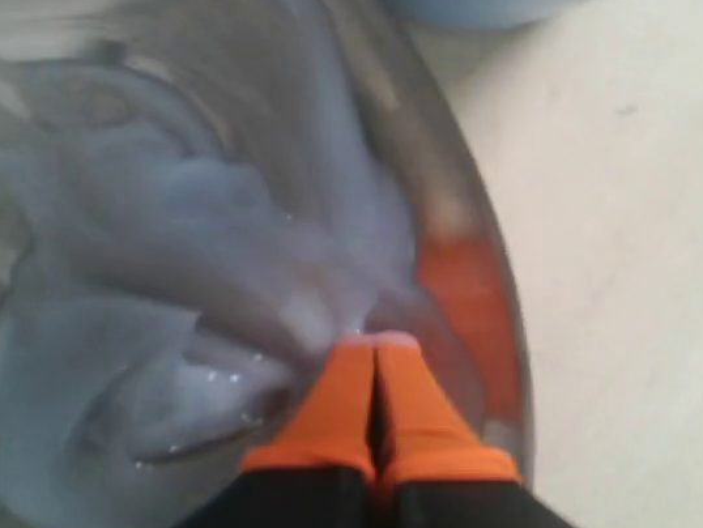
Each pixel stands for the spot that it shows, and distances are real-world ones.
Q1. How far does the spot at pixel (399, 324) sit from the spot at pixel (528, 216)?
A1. 37 mm.

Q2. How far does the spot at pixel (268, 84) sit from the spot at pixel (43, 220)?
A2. 42 mm.

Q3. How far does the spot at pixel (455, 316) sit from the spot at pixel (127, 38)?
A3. 78 mm.

